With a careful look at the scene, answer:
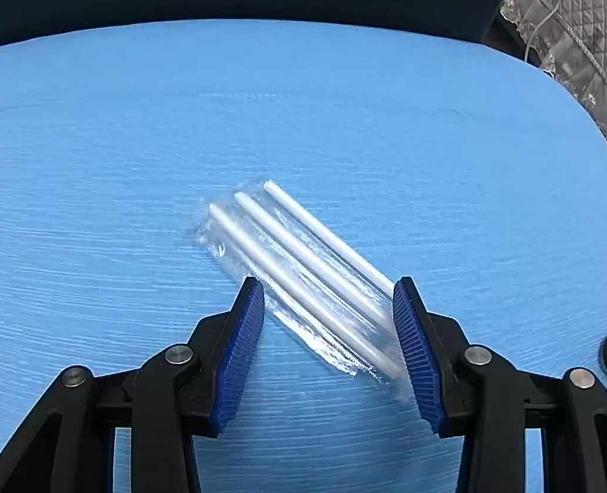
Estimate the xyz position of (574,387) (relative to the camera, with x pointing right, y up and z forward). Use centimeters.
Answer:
(6.0, -3.5, 6.2)

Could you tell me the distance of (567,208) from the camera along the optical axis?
173mm

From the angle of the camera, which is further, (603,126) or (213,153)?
(603,126)

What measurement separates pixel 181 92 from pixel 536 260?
20.4 centimetres

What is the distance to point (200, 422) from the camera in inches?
2.74

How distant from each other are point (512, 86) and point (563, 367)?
0.20 m

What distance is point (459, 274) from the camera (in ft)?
0.48

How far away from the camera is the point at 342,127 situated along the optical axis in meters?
0.18

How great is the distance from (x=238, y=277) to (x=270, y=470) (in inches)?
2.83

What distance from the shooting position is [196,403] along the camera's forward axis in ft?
0.24

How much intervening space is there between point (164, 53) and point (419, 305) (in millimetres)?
201

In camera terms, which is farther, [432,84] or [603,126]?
[603,126]

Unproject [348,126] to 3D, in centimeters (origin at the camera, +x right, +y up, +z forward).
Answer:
(2.3, 6.1, 17.8)

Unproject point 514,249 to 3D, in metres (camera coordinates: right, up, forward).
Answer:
(0.102, -0.004, 0.156)

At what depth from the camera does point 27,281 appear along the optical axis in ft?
0.40

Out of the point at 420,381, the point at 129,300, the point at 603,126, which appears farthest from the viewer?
the point at 603,126

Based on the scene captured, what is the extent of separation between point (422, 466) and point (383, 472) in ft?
0.05

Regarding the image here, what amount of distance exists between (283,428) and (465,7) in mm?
295

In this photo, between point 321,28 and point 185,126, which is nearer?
point 185,126

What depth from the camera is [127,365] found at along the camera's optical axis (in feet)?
0.38

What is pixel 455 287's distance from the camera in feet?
0.47

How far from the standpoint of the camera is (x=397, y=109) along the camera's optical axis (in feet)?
0.62

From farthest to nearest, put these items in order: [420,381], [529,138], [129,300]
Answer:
[529,138], [129,300], [420,381]
